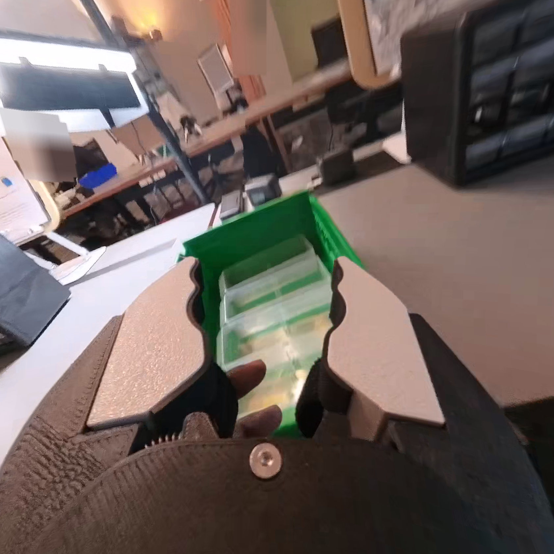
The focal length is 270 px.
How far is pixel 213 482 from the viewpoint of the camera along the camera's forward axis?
4.6 cm

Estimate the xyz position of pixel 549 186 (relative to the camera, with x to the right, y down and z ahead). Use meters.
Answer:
(0.359, -0.119, 0.363)

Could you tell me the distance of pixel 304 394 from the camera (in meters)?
0.22

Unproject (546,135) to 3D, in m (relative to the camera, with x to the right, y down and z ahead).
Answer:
(0.387, -0.203, 0.396)

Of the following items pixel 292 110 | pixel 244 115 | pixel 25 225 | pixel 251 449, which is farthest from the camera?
pixel 244 115

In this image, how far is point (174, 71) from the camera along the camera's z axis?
4684 millimetres

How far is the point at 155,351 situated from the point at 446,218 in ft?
1.42

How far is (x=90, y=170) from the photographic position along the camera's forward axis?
2.50m

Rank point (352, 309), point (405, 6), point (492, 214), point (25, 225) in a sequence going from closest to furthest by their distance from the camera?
point (352, 309) → point (492, 214) → point (405, 6) → point (25, 225)

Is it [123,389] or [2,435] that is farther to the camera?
[2,435]

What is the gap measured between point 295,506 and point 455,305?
0.992 ft

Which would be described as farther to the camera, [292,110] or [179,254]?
[292,110]

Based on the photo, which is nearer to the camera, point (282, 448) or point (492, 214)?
point (282, 448)

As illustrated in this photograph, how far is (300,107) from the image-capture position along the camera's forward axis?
1691 mm

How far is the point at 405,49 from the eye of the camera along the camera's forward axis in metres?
0.42

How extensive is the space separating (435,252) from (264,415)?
300mm

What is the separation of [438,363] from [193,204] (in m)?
2.50

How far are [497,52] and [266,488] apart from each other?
19.52 inches

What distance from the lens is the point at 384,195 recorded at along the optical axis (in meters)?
0.49

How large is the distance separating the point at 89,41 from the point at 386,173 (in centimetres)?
61.1

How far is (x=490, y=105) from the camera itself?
365 millimetres

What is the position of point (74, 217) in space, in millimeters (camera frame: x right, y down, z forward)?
(-1582, -463, 2016)

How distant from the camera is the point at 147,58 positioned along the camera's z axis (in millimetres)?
4499
